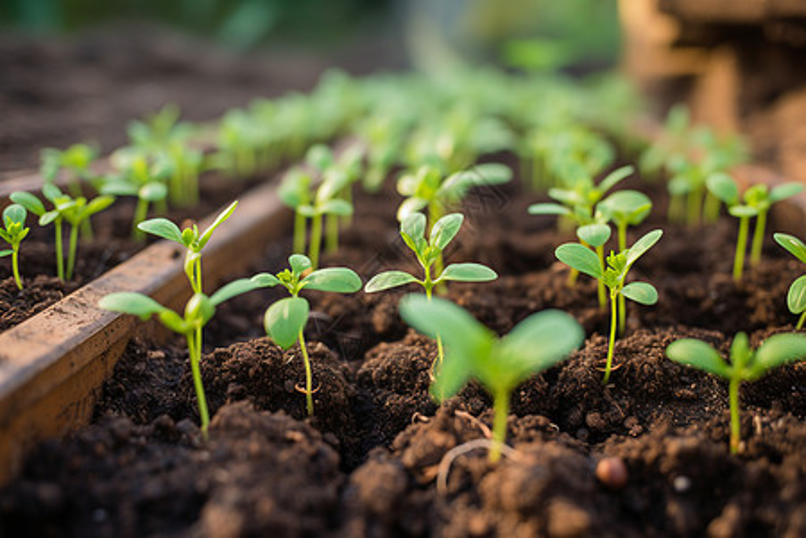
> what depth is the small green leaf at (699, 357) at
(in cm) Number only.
21.4
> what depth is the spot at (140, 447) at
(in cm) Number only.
23.2
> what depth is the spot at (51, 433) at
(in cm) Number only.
22.9
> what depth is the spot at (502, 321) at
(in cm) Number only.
30.7
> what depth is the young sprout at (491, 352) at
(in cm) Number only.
20.0
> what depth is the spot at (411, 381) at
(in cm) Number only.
27.1
